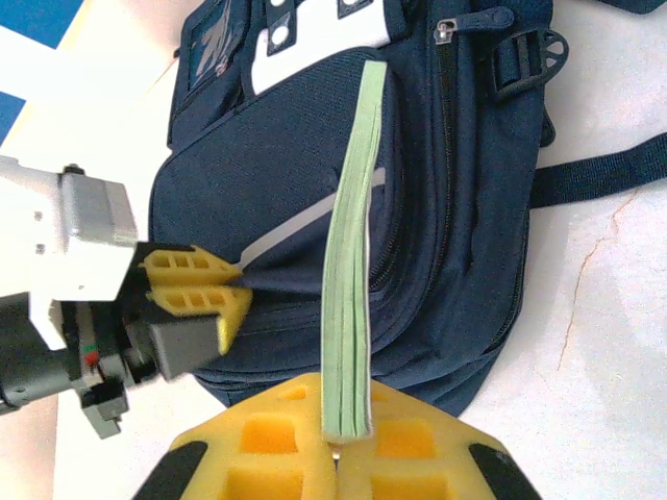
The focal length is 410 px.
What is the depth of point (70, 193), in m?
0.17
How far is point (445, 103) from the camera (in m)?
0.21
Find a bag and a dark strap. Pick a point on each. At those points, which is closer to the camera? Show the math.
Bag: pixel (265, 103), depth ≈ 27.5 cm
Dark strap: pixel (602, 176), depth ≈ 21.9 cm
Compare the depths: 21.9 < 27.5
Closer to the camera: dark strap
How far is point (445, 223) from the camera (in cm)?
20.0
